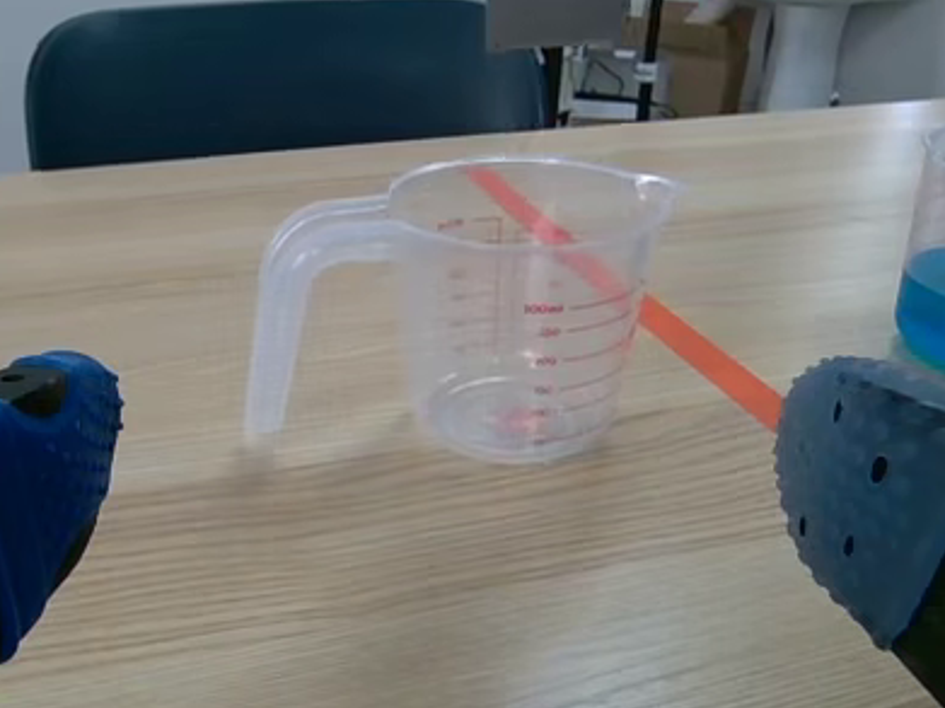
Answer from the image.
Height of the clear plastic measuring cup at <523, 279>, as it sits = 8.8 centimeters
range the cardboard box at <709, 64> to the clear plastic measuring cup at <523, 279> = 240.8 centimeters
